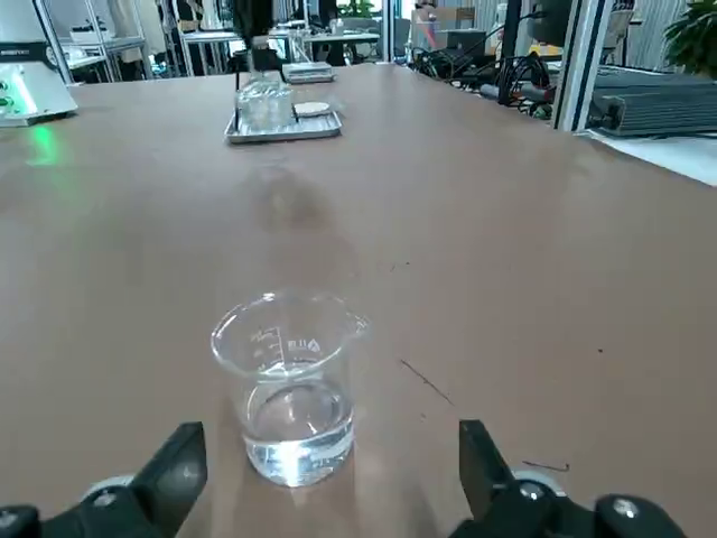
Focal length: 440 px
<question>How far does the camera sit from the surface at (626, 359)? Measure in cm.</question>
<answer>25.9 cm</answer>
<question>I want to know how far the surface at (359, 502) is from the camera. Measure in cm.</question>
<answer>18.8 cm</answer>
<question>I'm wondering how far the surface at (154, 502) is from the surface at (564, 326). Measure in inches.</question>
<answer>10.3 in</answer>
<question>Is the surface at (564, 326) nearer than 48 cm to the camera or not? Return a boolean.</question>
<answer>true</answer>
